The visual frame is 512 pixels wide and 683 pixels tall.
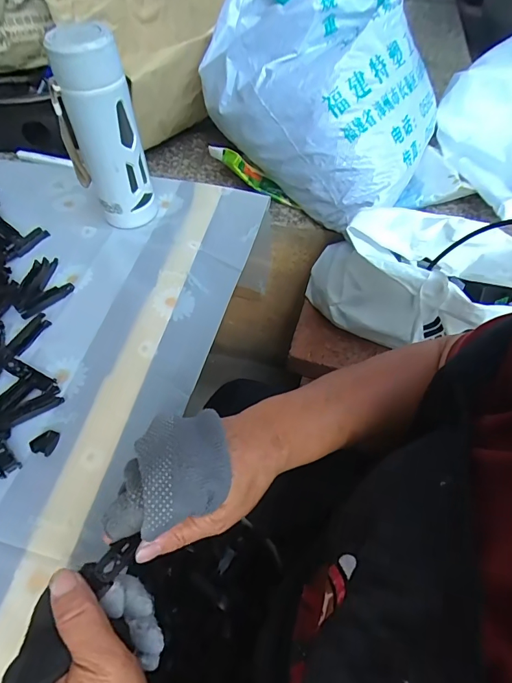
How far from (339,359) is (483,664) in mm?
456

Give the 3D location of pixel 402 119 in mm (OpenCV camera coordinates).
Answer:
(210, -319, 594)

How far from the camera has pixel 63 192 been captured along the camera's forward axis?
58.9 centimetres

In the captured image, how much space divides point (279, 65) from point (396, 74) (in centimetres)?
16.4

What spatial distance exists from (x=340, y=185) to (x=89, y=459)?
49.8 cm

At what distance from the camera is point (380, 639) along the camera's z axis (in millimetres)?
204

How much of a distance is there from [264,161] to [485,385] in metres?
0.560

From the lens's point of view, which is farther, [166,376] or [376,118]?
[376,118]

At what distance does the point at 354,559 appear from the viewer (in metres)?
0.244

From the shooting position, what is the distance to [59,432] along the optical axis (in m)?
0.387

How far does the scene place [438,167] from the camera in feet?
2.269

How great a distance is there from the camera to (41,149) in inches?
31.74

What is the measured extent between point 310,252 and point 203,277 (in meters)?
0.285

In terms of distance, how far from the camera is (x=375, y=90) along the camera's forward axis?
1.885 feet

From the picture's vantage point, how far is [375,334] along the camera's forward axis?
1.853 ft

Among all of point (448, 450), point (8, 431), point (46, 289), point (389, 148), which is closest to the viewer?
point (448, 450)

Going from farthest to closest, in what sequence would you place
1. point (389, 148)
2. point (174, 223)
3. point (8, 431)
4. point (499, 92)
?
point (499, 92) → point (389, 148) → point (174, 223) → point (8, 431)

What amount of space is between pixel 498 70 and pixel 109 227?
0.692 m

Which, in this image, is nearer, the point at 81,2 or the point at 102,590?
the point at 102,590

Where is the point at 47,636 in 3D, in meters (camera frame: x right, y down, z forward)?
(-0.110, 0.156, 0.219)

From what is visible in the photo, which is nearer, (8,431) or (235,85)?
(8,431)

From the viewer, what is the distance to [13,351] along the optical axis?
1.415ft

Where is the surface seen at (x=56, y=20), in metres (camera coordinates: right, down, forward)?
(-0.317, -0.509, 0.656)
